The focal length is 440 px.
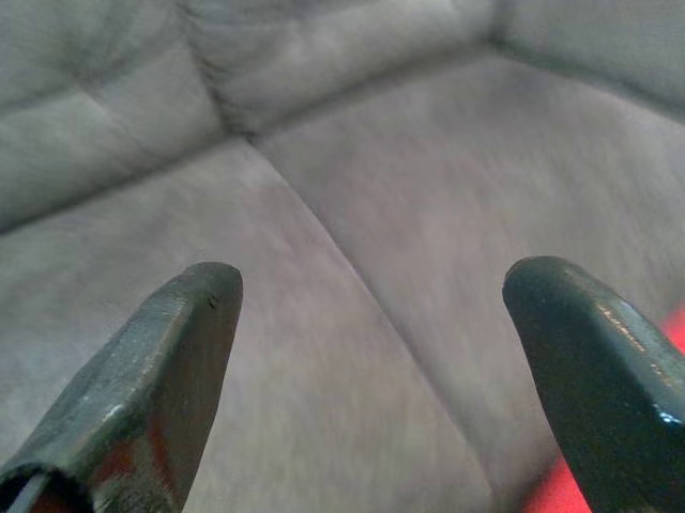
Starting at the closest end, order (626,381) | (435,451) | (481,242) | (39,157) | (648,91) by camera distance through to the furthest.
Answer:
(626,381), (435,451), (481,242), (39,157), (648,91)

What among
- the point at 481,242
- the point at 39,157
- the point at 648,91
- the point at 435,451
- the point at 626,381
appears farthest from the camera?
the point at 648,91

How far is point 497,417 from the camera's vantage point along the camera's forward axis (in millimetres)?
349

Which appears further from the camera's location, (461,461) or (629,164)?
(629,164)

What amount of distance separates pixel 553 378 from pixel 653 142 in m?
0.542

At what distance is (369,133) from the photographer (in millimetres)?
574

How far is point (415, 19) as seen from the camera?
63.6 centimetres

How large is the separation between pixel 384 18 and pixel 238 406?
1.816ft

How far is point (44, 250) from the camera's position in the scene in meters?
0.492

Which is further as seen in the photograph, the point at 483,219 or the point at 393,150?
the point at 393,150

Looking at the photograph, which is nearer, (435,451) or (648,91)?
(435,451)

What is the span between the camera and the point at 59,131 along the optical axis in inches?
19.55

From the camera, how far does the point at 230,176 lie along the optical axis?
0.555 meters

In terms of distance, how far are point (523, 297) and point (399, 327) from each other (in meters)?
0.302

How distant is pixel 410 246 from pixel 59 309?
350mm

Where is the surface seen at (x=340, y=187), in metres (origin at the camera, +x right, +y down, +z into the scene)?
(-0.006, -0.079, 0.508)

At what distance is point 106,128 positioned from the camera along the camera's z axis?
0.518m

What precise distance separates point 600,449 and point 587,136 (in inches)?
21.11

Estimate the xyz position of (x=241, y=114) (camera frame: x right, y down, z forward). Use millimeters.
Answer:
(-145, -195, 600)

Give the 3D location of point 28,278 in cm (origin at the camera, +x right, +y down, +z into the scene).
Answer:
(-34.2, 2.5, 46.2)

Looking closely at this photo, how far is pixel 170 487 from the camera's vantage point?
0.066 metres

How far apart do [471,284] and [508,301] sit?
12.16 inches

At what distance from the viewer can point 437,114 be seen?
0.583 meters
